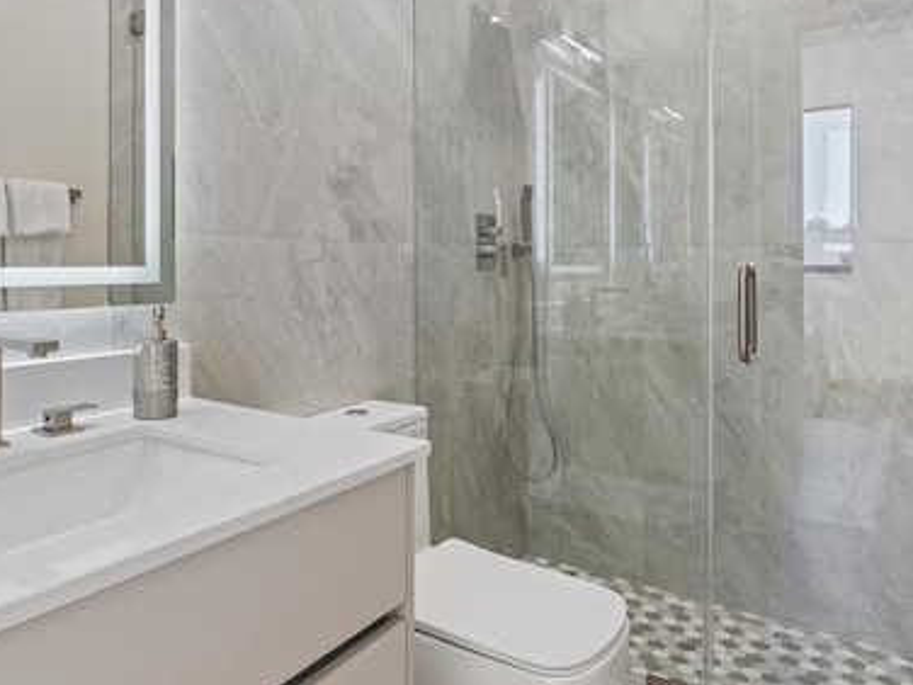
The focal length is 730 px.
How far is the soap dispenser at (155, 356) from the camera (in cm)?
121.7
